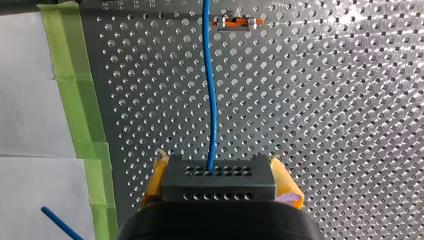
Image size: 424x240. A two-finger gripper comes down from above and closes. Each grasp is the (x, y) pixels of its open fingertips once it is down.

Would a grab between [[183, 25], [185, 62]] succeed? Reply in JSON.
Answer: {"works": false, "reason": "misses"}

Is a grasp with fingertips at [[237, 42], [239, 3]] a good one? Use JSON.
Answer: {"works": true}

